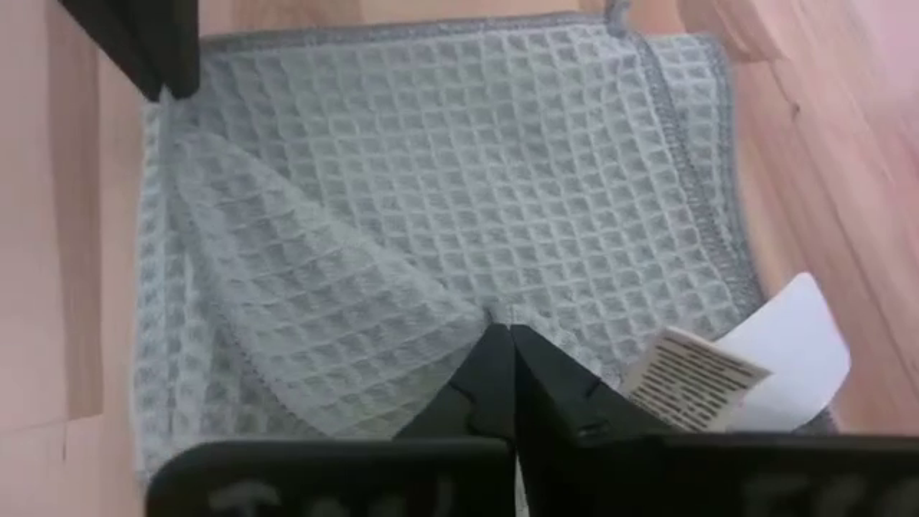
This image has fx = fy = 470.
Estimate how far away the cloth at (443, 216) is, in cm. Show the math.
Real span ≈ 19.0 cm
Edges: (139, 263), (732, 172)
Apparent span = √((732 − 139)² + (263 − 172)²) = 600 px
Distance from the camera = focal length × real span ÷ apparent span = 470 × 19.0 ÷ 600 = 14.9 cm
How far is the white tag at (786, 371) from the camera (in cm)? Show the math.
Real span ≈ 3.3 cm
Edges: (745, 322), (819, 410)
Apparent span = √((819 − 745)² + (410 − 322)²) = 115 px
Distance from the camera = focal length × real span ÷ apparent span = 470 × 3.3 ÷ 115 = 13.5 cm
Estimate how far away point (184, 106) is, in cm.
13.8
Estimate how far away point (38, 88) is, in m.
0.15
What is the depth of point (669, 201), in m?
0.16
